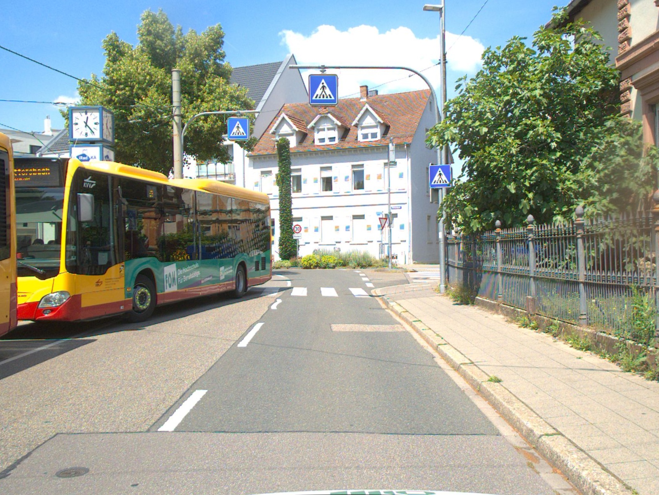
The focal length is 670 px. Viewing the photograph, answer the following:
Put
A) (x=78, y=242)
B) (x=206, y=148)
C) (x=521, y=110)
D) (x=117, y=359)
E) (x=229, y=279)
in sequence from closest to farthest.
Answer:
(x=117, y=359) → (x=78, y=242) → (x=521, y=110) → (x=229, y=279) → (x=206, y=148)

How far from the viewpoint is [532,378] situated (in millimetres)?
6937

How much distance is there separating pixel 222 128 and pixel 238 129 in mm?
5242

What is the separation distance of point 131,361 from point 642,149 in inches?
420

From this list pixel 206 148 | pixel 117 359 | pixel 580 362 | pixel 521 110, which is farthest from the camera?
pixel 206 148

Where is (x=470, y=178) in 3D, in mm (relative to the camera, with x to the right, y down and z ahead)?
(3275, -1514, 15290)

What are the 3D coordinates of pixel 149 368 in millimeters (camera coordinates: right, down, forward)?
(-2188, 1408, 8173)

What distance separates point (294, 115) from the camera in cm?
5664

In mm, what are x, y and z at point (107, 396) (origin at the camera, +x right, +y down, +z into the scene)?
(-2205, 1409, 6680)

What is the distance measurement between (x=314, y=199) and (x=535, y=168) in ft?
125

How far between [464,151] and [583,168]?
8.27 feet

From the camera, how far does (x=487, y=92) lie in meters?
14.1

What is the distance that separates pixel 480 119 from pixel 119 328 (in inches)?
319

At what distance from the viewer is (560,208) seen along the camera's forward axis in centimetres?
1295

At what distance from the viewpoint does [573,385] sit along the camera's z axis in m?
6.47

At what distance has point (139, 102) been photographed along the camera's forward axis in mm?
27604

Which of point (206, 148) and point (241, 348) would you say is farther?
point (206, 148)

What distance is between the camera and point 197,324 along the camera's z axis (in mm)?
12728

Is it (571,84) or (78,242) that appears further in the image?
(571,84)

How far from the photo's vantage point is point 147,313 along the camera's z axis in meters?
13.7

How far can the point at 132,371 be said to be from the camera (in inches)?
319

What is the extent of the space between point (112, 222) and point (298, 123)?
42.0 m

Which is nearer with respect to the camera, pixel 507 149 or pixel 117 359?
pixel 117 359
